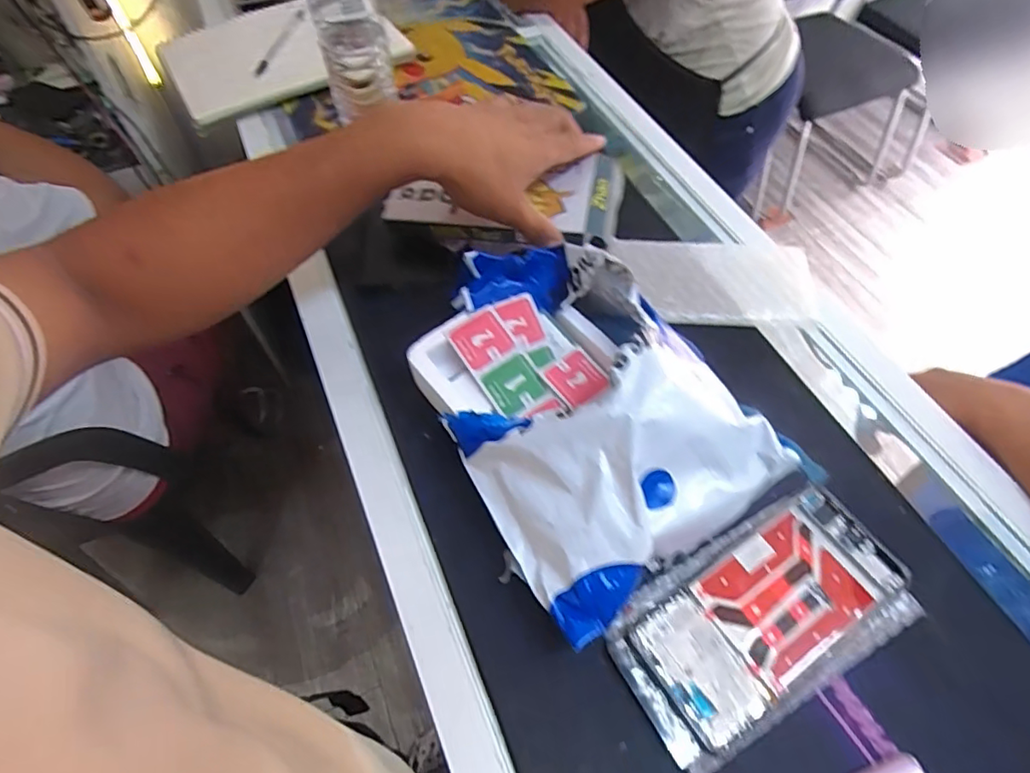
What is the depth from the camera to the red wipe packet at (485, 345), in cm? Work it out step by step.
Edge pixels: (468, 316), (498, 361)
Physical size across the view ≈ 3.7 cm
Size in the image = √((498 − 468)² + (361 − 316)²) = 54 px
Focal length ≈ 570 px
Distance from the camera = focal length × physical size ÷ size in the image = 570 × 3.7 ÷ 54 = 39.1 cm
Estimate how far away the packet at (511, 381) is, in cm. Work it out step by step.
Edge pixels: (485, 393), (551, 351)
Physical size across the view ≈ 5.2 cm
Size in the image = √((551 − 485)² + (393 − 351)²) = 78 px
Distance from the camera = focal length × physical size ÷ size in the image = 570 × 5.2 ÷ 78 = 38.0 cm
